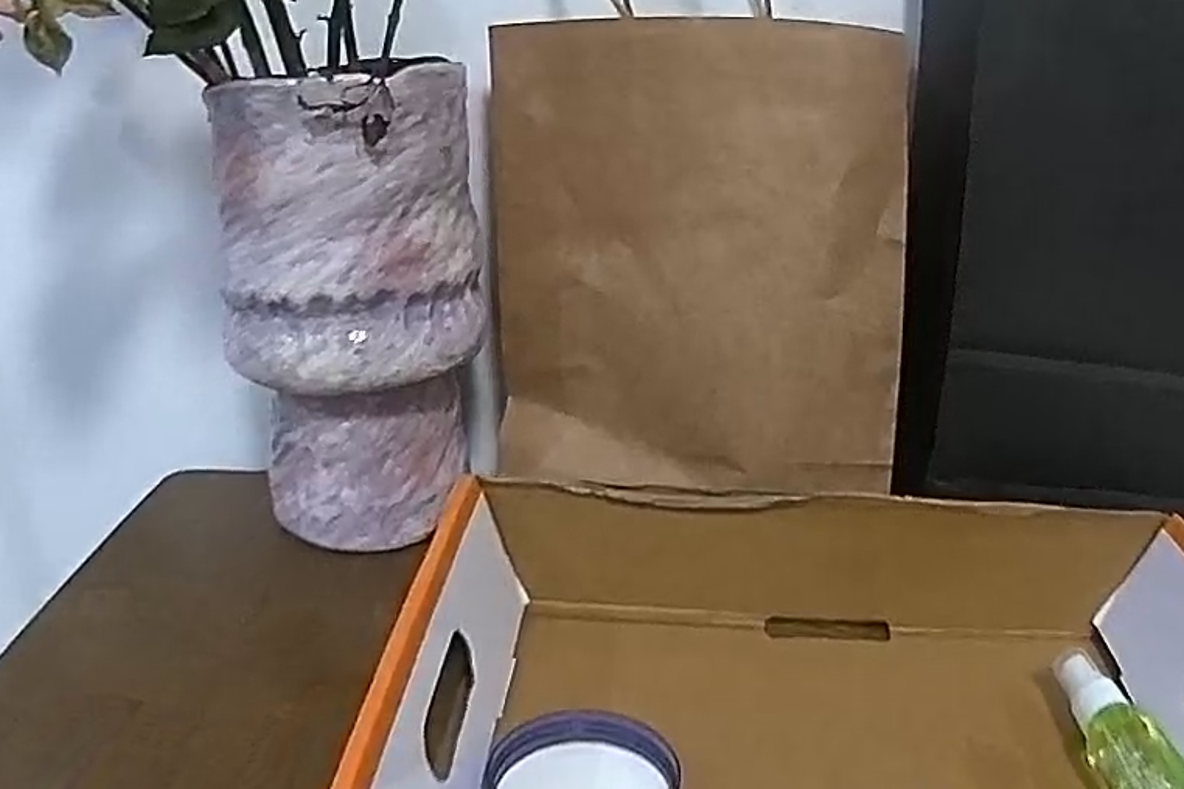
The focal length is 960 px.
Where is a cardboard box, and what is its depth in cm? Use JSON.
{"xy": [844, 665], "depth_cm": 39.1}
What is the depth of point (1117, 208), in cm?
34.4
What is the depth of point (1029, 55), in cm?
32.5
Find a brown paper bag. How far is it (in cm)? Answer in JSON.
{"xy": [689, 182], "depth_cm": 41.9}
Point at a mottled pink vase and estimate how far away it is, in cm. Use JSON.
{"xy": [353, 286], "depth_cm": 39.9}
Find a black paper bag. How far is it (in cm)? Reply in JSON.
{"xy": [1155, 152], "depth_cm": 32.9}
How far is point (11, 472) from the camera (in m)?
0.628
